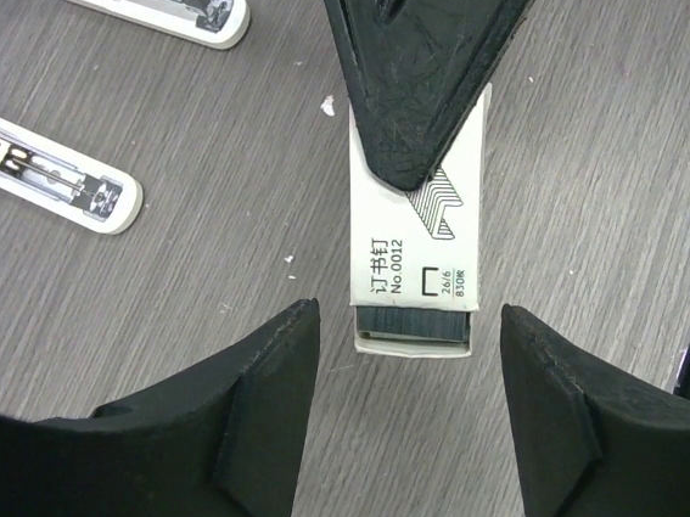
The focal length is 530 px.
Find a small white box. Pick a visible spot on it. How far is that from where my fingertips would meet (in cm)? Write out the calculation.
Where the fingertips would meet: pixel (408, 314), depth ~ 14.9 cm
Small white box: pixel (415, 229), depth ~ 12.4 cm
Ahead = object depth - fingertip depth = 12.4 - 14.9 = -2.5 cm
Right of the fingertips ~ 0.2 cm
Down from the fingertips ~ -2.3 cm
Total distance = sqrt(ahead**2 + right**2 + down**2) = sqrt((-2.5)**2 + 0.2**2 + (-2.3)**2) = 3.4 cm
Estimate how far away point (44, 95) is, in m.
0.257
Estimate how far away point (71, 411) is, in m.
0.232
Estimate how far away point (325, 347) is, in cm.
23.2
